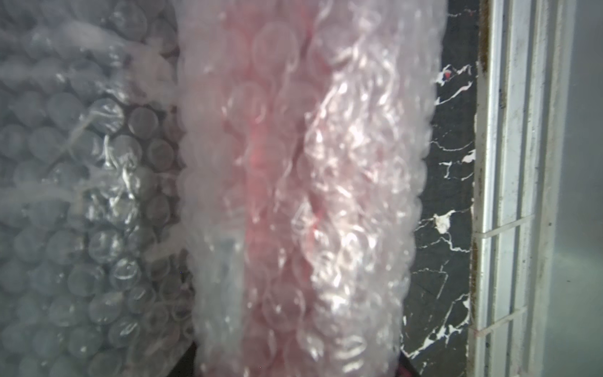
Pixel <497, 79> or pixel <140, 173>, which one's closer? Answer: pixel <140, 173>
Pixel <447, 19> or pixel <125, 165>, which one's closer? Answer: pixel <125, 165>
Pixel <427, 187> or pixel <124, 304>, which one's closer? Answer: pixel <124, 304>
Let me know the depth of pixel <163, 126>. Answer: approximately 0.089 m
Judging from the image, how far is pixel <427, 187> from pixel <140, 173>? Answer: approximately 0.150 m
what's the real distance pixel <447, 19> to pixel <124, 304> Answer: approximately 0.207 m
Give an estimate of the distance between pixel <163, 126> and pixel <125, 165>. Answer: approximately 0.019 m
